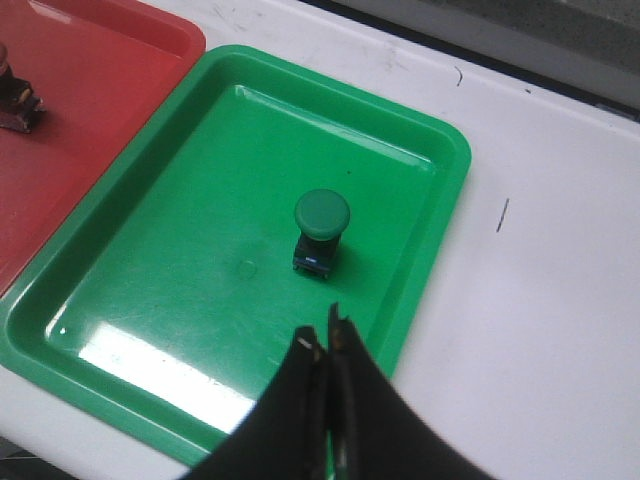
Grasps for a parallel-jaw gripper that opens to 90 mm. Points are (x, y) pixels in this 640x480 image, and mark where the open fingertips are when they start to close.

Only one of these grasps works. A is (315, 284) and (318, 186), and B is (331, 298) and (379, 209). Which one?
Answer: A

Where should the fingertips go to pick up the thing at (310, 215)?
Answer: [[277, 224], [358, 240]]

